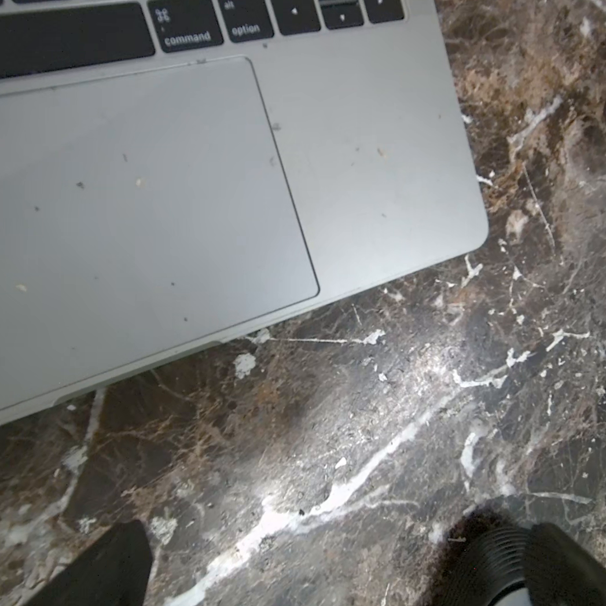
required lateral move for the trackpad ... left
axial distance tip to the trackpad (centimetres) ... 5.7
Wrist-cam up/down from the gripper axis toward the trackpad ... up
